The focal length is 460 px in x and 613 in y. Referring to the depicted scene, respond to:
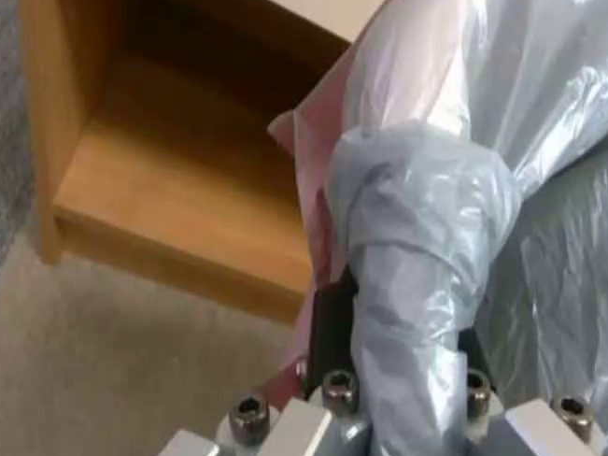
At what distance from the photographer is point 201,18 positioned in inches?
24.87

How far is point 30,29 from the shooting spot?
324mm

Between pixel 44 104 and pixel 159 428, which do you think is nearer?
pixel 44 104

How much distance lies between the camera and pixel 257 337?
1.649 ft

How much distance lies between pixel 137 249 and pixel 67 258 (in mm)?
74

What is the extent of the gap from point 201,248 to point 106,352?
11.5cm

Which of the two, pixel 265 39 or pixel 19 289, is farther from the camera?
pixel 265 39

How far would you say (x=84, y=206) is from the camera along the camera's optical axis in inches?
17.02

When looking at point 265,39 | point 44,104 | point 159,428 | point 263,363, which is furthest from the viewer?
point 265,39

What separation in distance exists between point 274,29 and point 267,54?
0.027m

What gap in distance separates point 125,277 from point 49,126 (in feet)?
0.474

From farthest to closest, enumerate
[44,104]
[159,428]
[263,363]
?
[263,363] > [159,428] > [44,104]

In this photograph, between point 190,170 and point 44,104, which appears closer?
point 44,104

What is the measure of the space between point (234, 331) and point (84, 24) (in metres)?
0.254

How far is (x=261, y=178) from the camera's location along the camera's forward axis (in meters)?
0.528

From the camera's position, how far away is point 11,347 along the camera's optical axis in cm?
42.1

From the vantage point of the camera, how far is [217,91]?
57.3 cm

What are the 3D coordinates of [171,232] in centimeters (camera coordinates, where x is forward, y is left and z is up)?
(45.0, 12.4, -0.4)

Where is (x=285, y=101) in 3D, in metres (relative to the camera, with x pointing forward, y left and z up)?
(0.611, 0.022, 0.122)

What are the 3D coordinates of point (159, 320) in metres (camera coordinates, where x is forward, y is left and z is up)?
(0.477, 0.145, -0.071)

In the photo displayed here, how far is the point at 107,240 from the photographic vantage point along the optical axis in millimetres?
462

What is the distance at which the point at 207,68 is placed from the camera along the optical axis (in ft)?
1.925

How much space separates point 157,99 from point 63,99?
0.449 feet
